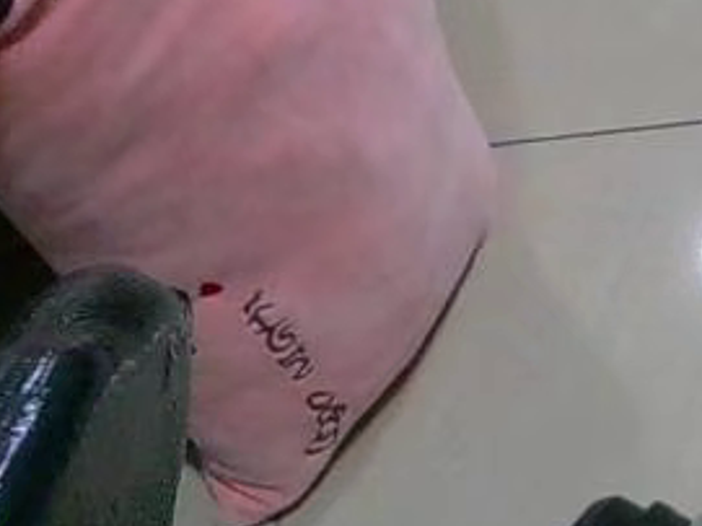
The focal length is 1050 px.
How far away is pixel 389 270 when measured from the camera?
1.709ft

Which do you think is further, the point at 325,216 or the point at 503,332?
the point at 503,332

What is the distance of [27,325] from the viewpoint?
0.083 metres

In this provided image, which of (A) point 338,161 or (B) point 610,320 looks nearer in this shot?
(A) point 338,161

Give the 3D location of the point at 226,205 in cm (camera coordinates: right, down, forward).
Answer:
(-5.1, -2.4, 43.7)

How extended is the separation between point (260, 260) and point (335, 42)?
0.327 ft

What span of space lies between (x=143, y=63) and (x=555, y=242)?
1.004 feet

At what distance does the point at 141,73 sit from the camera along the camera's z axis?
0.382 metres

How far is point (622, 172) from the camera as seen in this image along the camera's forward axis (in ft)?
2.079

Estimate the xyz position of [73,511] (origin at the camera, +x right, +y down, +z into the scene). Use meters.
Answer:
(-0.018, 0.016, 0.069)

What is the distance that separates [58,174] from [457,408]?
25.8 centimetres

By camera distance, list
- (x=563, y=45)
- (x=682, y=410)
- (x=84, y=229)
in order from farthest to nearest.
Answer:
(x=563, y=45) → (x=682, y=410) → (x=84, y=229)

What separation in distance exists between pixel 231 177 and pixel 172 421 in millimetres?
341

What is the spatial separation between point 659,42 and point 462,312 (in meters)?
0.246

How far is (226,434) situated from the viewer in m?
0.507

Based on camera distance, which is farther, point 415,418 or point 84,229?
point 415,418

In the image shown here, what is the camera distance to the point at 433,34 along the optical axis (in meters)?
0.533

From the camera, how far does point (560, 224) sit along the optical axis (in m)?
0.616

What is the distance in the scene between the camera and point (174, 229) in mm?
431

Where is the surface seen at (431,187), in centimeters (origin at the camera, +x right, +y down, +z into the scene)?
(4.1, -3.8, 53.7)

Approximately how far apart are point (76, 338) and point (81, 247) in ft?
1.183

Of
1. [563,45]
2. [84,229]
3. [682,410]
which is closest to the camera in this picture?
[84,229]

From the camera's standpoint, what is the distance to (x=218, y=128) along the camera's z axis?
414mm
